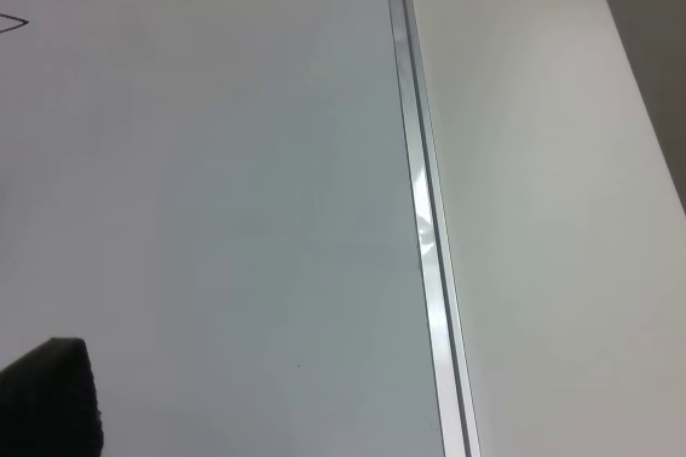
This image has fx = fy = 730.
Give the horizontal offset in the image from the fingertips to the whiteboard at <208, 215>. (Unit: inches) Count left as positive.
+4.0
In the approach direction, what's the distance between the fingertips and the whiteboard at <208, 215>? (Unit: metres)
0.309
